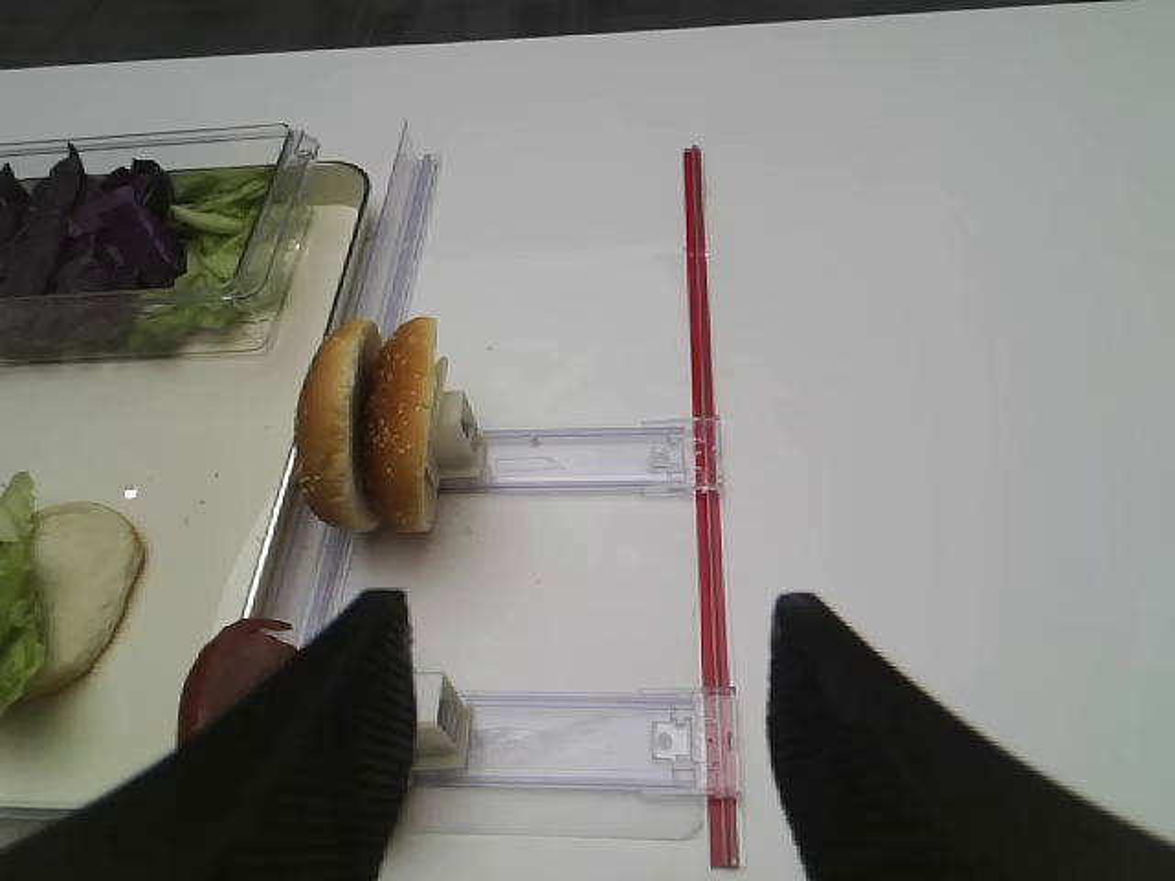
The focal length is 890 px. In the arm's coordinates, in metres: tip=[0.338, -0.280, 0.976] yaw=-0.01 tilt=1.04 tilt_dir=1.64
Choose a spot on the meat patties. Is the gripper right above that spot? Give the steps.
Meat patties: at (230, 670)
Going straight down, the gripper lands: below the picture
Gap right in the picture: about -0.141 m
Gap up in the picture: about 0.070 m
Picture right, in the arm's axes = (cos(yaw), sin(yaw)) = (cos(-0.01), sin(-0.01)) = (1.000, -0.010)
Picture up, in the arm's axes = (-sin(yaw), cos(yaw)) = (0.010, 1.000)
Move = gap right * picture right + gap up * picture up = -0.141 * (1.000, -0.010) + 0.070 * (0.010, 1.000) = (-0.140, 0.071) m
Goal = tip + move = (0.338, -0.280) + (-0.140, 0.071) = (0.198, -0.209) m
Distance to move = sqrt((-0.140)^2 + 0.071^2) = 0.157 m
Lined up (within 0.02 m)? 0.157 >= 0.02, so no
